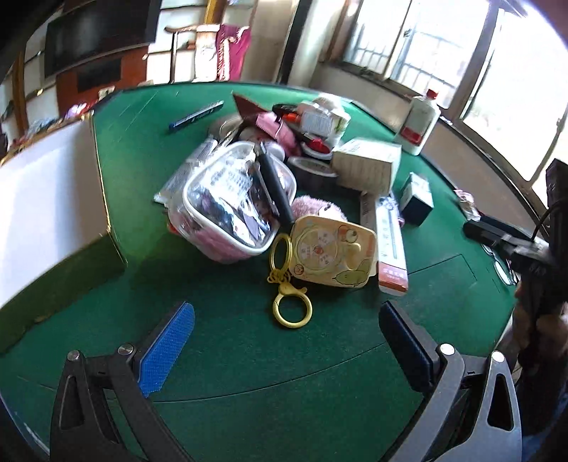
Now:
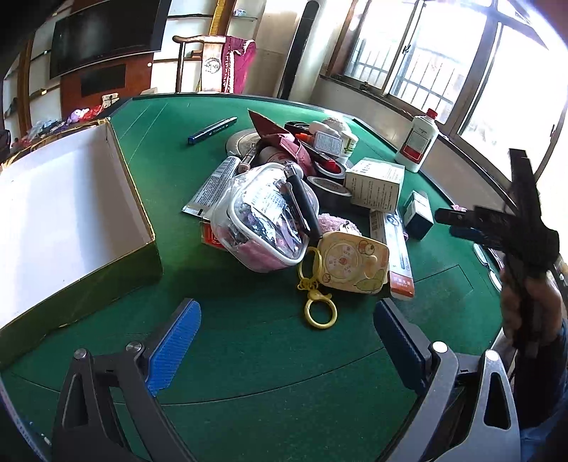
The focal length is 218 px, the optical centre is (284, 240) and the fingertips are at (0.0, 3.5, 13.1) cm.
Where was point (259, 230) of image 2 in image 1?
[215, 216]
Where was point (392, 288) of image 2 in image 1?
[381, 281]
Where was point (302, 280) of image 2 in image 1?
[273, 271]
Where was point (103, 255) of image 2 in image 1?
[71, 247]
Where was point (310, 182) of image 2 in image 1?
[290, 163]
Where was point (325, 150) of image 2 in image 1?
[312, 130]
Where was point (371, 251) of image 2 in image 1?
[354, 238]
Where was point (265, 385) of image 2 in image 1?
[234, 386]
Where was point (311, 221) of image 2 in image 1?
[282, 205]
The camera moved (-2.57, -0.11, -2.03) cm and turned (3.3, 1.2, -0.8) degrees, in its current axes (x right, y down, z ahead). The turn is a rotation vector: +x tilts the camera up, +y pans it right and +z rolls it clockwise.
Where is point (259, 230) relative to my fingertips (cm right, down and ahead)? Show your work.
In image 1: (215, 216)
Lens distortion: small
With the camera's turn undone = (215, 216) rotated by (-3.3, -1.2, 0.8) degrees = (211, 228)
Shift in x = 211 - 259 = -48 px
Pixels from centre = 211 - 284 = -73 px
Depth = (focal length * move right - pixels from centre * move ahead) / shift = (218 * (-2.57) - (-73) * (-2.03)) / (-48) = (-560.26 - 148.19) / (-48) = -708.45 / (-48) = 14.8 cm
Right of the camera = (x - centre x) * depth / focal length = (259 - 284) * 14.8 / 218 = -1.7 cm
Down from the camera = (y - centre y) * depth / focal length = (230 - 240) * 14.8 / 218 = -0.7 cm
From the fingertips = (right, down, depth) - fingertips = (-1.7, -0.7, 14.8) - (0.0, 3.5, 13.1) = (-1.7, -4.2, 1.7) cm
If I closed now, would that point be between the fingertips? no
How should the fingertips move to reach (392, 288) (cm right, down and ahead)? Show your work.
In image 1: (381, 281)
Lens distortion: too large to triangulate
Estimated depth ≈ 16.6 cm
Right of the camera ≈ 9.2 cm
Down from the camera ≈ 4.0 cm
From the fingertips = (right, down, depth) - fingertips = (9.2, 4.0, 16.6) - (0.0, 3.5, 13.1) = (9.2, 0.5, 3.5) cm
If I closed now, would that point be between the fingertips? no
